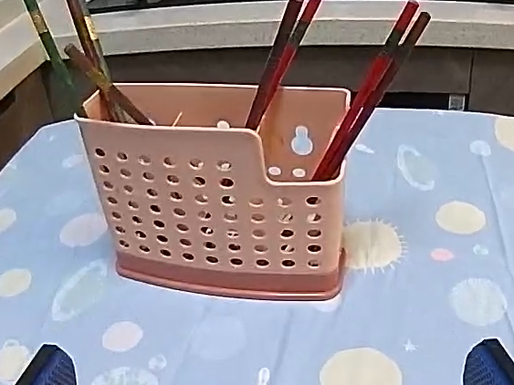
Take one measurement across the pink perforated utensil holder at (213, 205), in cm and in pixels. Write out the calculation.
Real size ~ 15.8 cm
Edge pixels: (207, 293), (214, 85)
Size in pixels = sqrt((214 - 207)**2 + (293 - 85)**2) = 208 px
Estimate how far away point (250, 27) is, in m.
0.793
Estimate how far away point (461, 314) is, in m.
0.396
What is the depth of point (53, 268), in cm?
46.4
